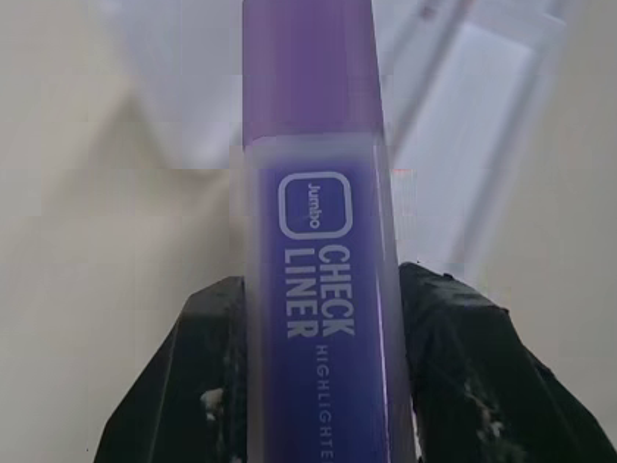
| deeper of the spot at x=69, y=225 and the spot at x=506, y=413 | the spot at x=69, y=225 |
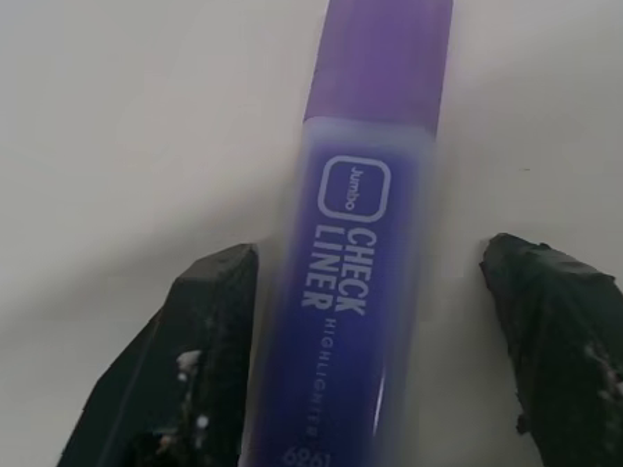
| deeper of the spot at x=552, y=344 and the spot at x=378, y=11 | the spot at x=378, y=11 |
